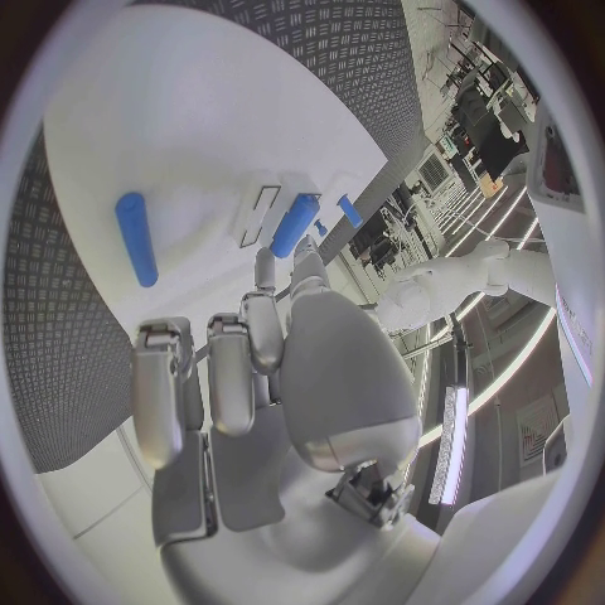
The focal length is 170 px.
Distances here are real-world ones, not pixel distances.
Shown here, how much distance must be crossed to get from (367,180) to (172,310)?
0.342 m

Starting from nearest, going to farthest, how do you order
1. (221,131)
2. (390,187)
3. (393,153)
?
(221,131), (393,153), (390,187)

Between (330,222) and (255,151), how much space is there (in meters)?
0.244

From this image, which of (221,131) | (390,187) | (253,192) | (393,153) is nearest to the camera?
(221,131)

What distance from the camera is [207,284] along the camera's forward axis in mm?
170

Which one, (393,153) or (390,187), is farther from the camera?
(390,187)

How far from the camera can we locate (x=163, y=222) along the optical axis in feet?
0.259

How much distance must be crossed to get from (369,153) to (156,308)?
0.978 ft

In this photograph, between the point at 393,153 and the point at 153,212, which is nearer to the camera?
the point at 153,212

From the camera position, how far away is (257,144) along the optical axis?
88 millimetres

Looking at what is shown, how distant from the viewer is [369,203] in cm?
42.5

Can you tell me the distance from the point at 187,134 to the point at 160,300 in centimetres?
11.9

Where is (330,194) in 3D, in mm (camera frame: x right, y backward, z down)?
(48, -211, -118)

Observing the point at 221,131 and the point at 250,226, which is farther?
the point at 250,226

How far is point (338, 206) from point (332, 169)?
0.104 m

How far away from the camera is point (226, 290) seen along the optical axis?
216 millimetres

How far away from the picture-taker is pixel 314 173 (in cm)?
15.2

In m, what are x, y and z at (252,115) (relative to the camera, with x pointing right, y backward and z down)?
(-0.024, -0.070, -0.083)

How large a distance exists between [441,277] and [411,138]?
24.3 centimetres

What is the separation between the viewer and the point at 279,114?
0.079 meters

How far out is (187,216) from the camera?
0.090 metres

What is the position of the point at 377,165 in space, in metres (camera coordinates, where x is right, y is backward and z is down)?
(0.142, -0.237, -0.190)

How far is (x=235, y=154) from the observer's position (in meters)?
0.083
